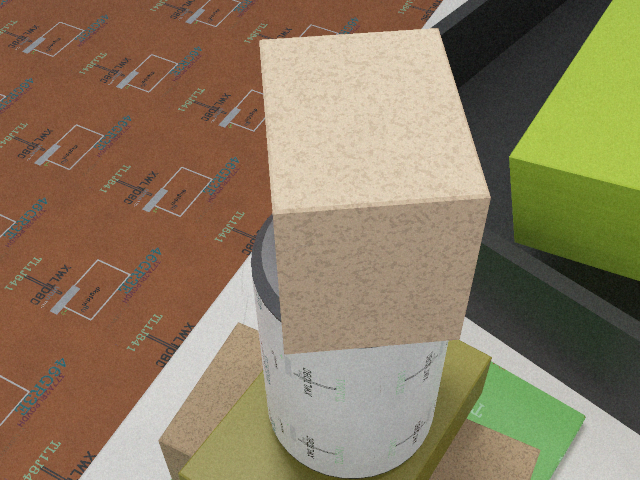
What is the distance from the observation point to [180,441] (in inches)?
15.68

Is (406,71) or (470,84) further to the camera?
(470,84)

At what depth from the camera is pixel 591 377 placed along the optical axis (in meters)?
0.477

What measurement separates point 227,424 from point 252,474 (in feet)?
0.087

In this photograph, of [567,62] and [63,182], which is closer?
[567,62]

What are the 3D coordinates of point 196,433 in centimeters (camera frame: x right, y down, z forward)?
(-6.0, 9.4, 40.1)

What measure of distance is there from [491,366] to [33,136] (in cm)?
141.2

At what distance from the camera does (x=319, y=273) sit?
0.228 metres

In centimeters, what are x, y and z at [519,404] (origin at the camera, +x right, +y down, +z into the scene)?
(11.6, 9.6, 47.9)

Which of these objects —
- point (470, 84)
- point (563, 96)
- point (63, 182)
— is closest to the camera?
point (563, 96)

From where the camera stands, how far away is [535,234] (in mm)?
503

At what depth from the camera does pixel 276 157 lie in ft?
0.720

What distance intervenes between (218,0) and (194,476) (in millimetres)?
1791

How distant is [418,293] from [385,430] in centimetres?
9.4

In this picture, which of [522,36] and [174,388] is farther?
[522,36]

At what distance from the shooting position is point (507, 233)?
0.572 m

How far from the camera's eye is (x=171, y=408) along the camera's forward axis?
19.35 inches

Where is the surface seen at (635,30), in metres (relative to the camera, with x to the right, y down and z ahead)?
(0.197, -0.131, 0.514)

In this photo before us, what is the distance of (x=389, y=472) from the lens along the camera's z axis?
350 millimetres

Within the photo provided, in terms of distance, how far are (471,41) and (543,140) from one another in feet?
0.665

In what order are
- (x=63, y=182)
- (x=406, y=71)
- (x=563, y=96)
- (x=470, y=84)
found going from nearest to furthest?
(x=406, y=71)
(x=563, y=96)
(x=470, y=84)
(x=63, y=182)

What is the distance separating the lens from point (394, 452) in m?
0.334

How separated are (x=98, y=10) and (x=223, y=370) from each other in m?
1.736
